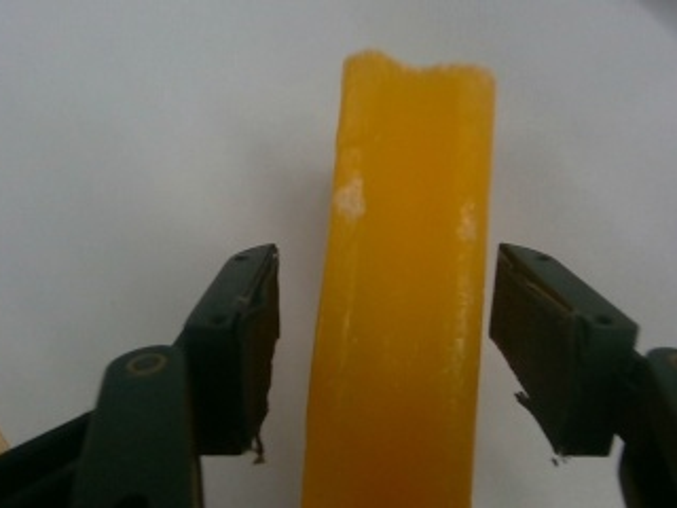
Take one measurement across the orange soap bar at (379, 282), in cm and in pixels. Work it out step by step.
Actual size ≈ 2.7 cm
Edges: (324, 279), (482, 289)
Size in pixels = sqrt((482 - 324)^2 + (289 - 279)^2) = 158 px
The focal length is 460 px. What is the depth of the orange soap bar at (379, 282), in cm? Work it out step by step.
Depth = focal length * actual size / size in pixels = 460 * 2.7 / 158 = 7.9 cm
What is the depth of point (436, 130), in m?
0.08
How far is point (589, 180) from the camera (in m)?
0.15
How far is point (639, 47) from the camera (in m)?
0.15
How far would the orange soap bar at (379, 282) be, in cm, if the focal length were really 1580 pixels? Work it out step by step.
Depth = focal length * actual size / size in pixels = 1580 * 2.7 / 158 = 27.0 cm
